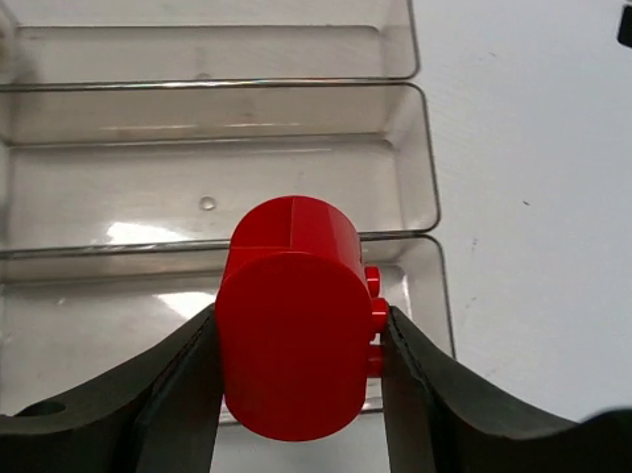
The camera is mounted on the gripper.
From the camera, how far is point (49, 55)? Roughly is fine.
31 cm.
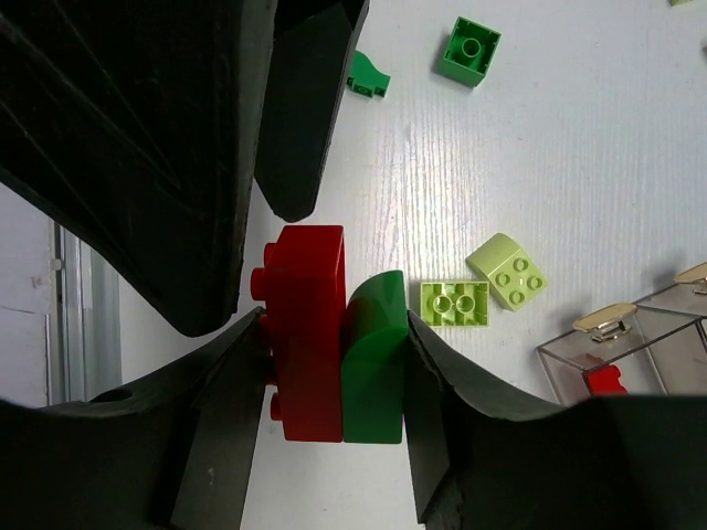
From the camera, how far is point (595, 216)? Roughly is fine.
32 cm.
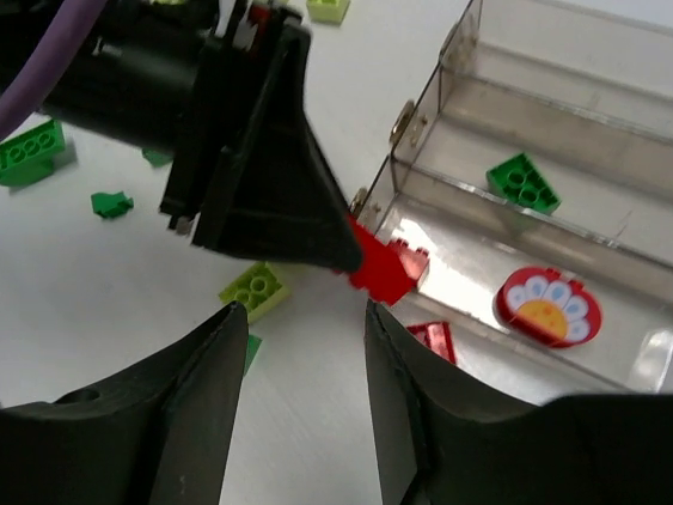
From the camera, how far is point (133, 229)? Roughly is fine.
42 cm.
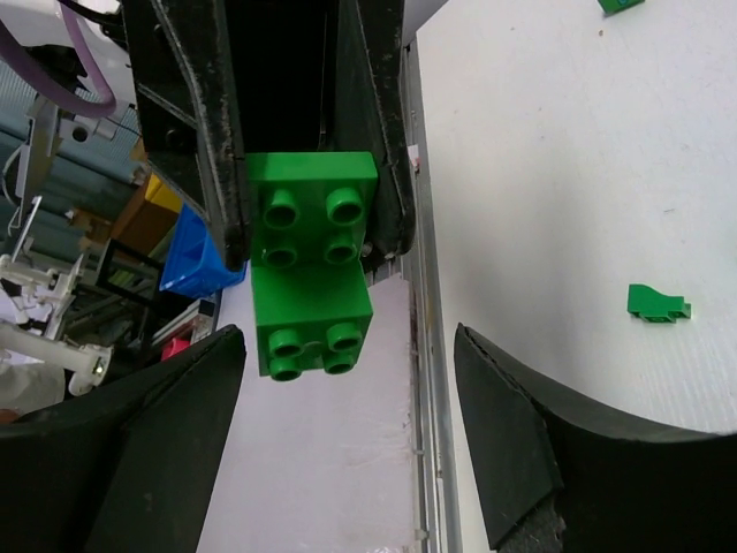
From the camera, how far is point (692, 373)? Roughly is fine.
27 cm.
